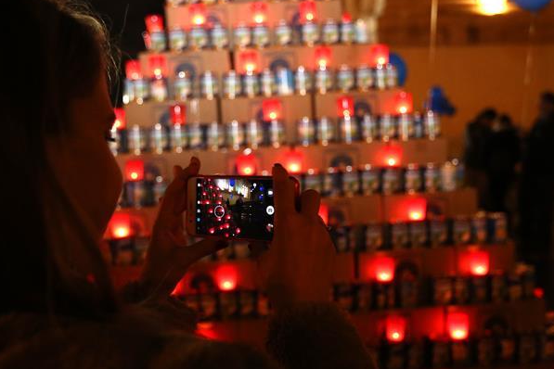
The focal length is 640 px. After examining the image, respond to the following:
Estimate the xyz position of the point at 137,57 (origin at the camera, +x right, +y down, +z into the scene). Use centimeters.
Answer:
(-94, -85, 428)

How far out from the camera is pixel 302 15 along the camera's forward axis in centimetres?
423

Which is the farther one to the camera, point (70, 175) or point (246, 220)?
point (246, 220)

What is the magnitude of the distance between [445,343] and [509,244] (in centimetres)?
74

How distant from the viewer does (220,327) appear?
10.1ft

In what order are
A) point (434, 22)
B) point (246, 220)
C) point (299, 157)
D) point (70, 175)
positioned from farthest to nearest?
point (434, 22) > point (299, 157) > point (246, 220) > point (70, 175)

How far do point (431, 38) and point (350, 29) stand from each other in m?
6.26

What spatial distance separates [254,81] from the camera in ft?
12.5

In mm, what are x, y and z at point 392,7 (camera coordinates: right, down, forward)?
(1732, -2653, 9872)

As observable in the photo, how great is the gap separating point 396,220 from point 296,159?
0.65 meters

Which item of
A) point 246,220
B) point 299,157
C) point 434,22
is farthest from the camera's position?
point 434,22

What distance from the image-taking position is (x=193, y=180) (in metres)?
1.35

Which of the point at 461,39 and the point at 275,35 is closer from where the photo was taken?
the point at 275,35

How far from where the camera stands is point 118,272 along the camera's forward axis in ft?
10.3

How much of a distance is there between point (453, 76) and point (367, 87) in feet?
23.9

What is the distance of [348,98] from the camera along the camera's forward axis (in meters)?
3.86

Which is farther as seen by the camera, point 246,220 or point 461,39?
point 461,39

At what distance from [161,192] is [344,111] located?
1210 mm

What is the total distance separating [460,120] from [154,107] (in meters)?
8.04

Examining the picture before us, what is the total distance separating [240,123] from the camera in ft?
11.8

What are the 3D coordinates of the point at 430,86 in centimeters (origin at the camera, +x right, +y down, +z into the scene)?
(244, -156, 1050)

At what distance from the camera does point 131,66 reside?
408cm

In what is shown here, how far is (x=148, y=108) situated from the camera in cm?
377
